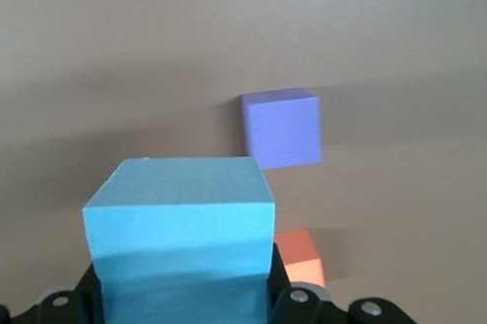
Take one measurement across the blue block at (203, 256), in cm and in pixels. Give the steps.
Real size: about 5.8 cm
Edges: (91, 256), (270, 256)
Size in the image = 270 - 91 = 179 px
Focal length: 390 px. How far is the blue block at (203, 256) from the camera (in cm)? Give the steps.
Distance = focal length * real size / size in the image = 390 * 5.8 / 179 = 12.6 cm
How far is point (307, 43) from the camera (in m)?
0.371
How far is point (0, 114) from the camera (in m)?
0.380
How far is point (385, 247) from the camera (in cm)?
42.6
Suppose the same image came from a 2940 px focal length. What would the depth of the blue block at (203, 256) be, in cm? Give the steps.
Distance = focal length * real size / size in the image = 2940 * 5.8 / 179 = 95.3 cm
